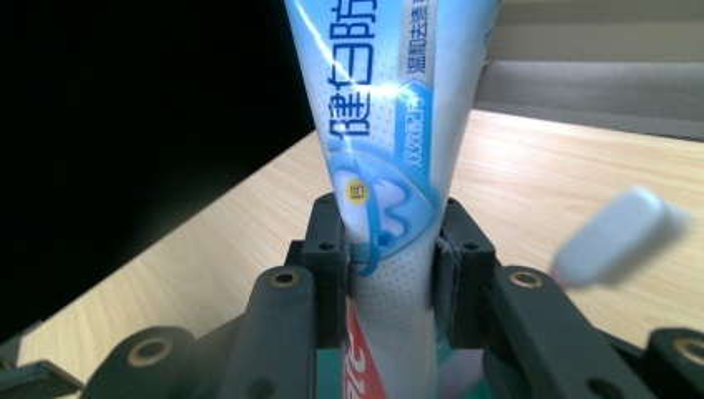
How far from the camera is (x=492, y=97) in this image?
1602 mm

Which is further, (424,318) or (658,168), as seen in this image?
(658,168)

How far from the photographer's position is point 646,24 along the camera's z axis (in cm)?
102.4

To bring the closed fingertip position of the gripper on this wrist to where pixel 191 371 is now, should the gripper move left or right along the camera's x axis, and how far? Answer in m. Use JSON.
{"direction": "left", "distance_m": 0.034}

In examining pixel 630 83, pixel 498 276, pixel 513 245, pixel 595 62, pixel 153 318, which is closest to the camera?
pixel 498 276

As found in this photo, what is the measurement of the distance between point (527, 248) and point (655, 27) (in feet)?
3.858

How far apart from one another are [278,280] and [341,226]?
2.2cm

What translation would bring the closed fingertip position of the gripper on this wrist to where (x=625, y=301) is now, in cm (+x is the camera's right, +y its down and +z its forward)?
(15.4, 5.4, 10.0)

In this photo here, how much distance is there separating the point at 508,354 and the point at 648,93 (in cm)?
162.3

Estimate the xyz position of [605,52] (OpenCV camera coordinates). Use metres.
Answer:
(0.811, -0.468, 1.143)

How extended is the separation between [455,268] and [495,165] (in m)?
0.290

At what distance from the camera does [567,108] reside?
1.376 metres

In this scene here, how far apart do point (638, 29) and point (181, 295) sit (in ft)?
4.445

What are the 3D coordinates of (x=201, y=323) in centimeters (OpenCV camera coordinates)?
(-12.7, 10.5, 30.4)

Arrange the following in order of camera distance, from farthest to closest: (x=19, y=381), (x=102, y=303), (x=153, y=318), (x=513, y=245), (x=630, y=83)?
(x=630, y=83) > (x=102, y=303) > (x=153, y=318) > (x=513, y=245) > (x=19, y=381)

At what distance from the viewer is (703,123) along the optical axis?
1110 millimetres

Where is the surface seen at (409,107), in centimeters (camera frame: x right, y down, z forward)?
(1.3, -2.0, 7.9)

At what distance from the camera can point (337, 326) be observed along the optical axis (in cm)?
8.0

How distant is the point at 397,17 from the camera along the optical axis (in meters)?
0.075

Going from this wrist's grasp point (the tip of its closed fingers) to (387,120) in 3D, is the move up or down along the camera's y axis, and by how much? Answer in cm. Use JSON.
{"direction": "up", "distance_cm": 2.4}

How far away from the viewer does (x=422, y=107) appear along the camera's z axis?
7.9 centimetres

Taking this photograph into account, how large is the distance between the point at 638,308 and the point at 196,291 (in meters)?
0.337

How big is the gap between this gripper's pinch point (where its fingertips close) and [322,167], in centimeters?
32.9

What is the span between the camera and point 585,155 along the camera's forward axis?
0.315 metres

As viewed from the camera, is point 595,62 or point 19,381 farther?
point 595,62

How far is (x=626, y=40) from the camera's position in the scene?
108.2cm

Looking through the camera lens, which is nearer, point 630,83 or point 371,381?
point 371,381
